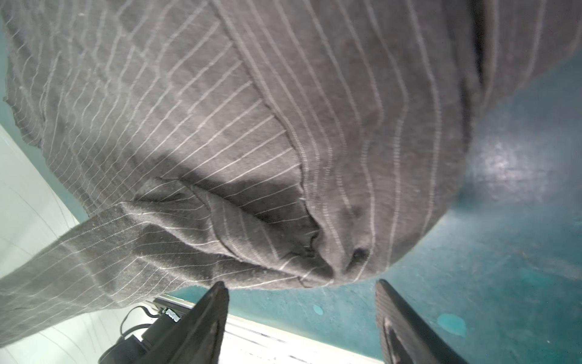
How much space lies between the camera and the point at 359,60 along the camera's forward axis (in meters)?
0.094

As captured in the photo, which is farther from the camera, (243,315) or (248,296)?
(243,315)

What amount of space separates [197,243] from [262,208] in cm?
5.6

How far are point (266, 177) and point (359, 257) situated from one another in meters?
0.081

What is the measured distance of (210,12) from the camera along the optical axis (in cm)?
11.4

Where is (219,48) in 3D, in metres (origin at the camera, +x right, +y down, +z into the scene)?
(-0.046, -0.071, 0.122)

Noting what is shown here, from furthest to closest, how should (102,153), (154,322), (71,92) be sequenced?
(154,322) → (102,153) → (71,92)

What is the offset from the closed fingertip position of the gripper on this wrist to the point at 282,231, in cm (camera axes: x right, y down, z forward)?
(-1.0, -1.0, 6.5)

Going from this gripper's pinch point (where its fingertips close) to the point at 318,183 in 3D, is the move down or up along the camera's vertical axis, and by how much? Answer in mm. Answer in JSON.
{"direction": "up", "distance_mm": 46}

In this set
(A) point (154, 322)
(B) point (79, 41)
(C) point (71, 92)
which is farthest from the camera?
(A) point (154, 322)

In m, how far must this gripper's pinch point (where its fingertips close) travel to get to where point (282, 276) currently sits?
0.055

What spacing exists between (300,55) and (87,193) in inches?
18.20

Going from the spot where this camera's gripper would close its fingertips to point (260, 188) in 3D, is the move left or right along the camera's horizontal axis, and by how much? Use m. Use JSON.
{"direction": "left", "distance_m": 0.027}

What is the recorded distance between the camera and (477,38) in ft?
0.254

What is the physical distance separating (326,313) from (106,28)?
29.5 centimetres

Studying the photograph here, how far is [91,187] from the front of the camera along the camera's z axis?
1.109 feet

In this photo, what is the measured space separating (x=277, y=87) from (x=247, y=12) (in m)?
0.036

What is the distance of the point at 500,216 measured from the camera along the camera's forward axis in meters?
0.099

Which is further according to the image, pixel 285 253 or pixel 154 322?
pixel 154 322

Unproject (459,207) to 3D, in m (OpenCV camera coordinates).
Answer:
(0.085, 0.015, 0.106)

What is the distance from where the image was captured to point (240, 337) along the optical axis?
0.353 metres

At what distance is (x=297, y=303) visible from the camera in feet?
0.717

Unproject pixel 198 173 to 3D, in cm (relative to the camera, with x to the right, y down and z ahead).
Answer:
(-8.9, -0.3, 18.5)

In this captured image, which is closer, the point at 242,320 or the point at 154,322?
the point at 242,320

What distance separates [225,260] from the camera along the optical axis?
0.546 feet

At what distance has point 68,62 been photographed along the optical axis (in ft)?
0.684

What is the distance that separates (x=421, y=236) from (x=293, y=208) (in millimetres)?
83
